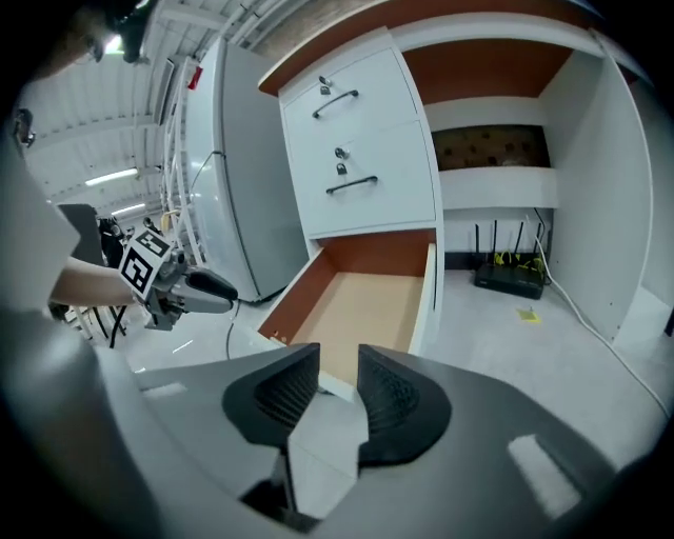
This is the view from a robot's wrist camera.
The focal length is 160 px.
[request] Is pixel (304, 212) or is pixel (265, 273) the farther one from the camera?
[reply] pixel (265, 273)
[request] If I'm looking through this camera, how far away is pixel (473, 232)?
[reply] 55.3 cm
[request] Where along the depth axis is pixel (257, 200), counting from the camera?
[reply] 62.9 cm
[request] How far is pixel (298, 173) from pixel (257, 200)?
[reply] 38.5 cm
